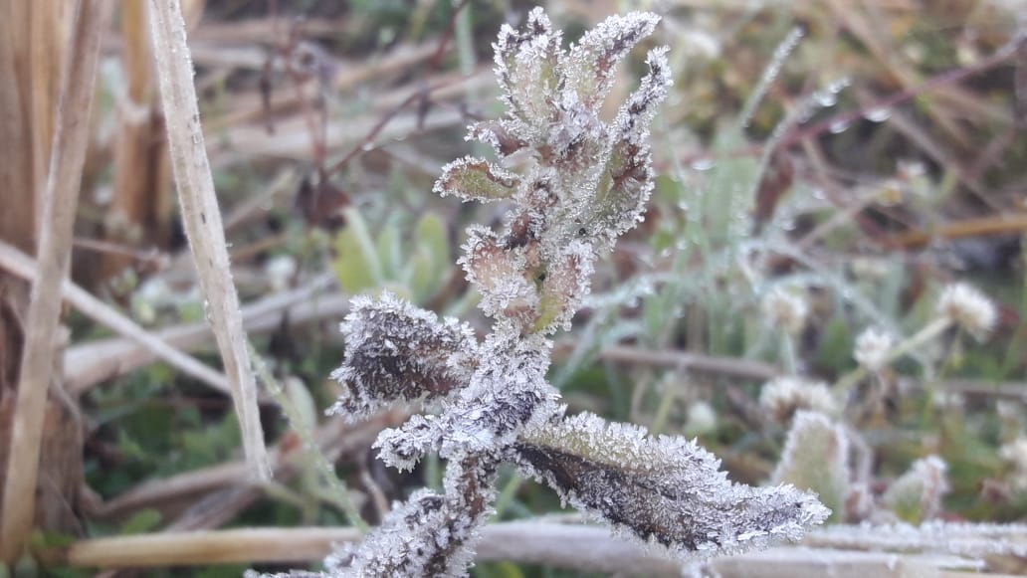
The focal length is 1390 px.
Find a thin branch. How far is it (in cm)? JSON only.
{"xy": [195, 333], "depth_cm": 22.4}
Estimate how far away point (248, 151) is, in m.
0.291
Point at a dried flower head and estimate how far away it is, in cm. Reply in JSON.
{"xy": [795, 397], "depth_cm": 20.5}
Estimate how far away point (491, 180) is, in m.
0.132
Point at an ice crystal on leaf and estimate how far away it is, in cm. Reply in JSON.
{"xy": [661, 487], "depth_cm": 13.1}
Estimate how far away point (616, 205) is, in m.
0.132
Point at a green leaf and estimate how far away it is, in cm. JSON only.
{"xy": [477, 181], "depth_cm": 13.2}
